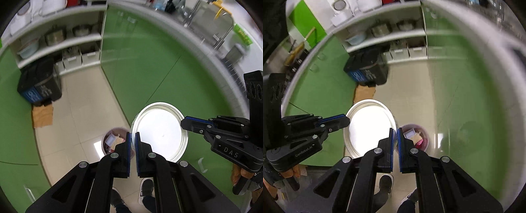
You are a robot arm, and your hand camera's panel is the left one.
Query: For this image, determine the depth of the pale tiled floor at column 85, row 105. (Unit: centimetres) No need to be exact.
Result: ~89 cm
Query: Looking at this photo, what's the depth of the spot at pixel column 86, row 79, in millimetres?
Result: ~1012 mm
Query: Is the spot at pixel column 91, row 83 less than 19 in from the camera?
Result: no
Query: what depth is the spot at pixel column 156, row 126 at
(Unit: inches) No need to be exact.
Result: ~6 in
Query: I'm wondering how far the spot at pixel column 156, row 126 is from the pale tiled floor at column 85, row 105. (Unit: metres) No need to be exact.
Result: ~0.90 m
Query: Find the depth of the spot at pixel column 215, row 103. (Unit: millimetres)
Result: ~197 mm
